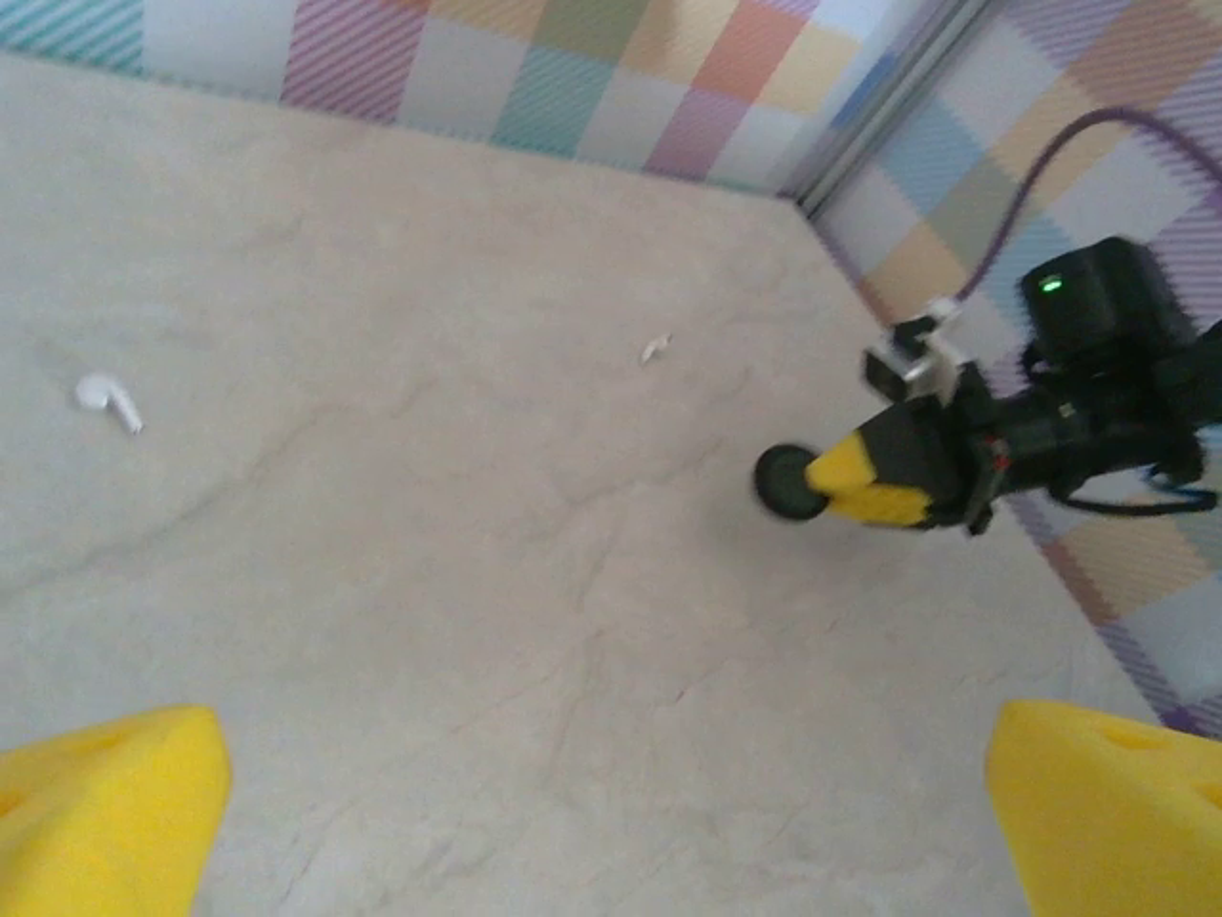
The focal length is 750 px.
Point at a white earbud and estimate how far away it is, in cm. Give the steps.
Location: (105, 398)
Opposite edges: (79, 382), (140, 415)
Span in the image = √((140 - 79)² + (415 - 382)²) = 69 px
Real span ≈ 3.0 cm
Distance from the camera = focal length · real span / span in the image = 750 · 3.0 / 69 = 32.6 cm
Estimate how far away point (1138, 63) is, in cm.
65.0
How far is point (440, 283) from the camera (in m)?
0.498
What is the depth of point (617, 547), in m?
0.438
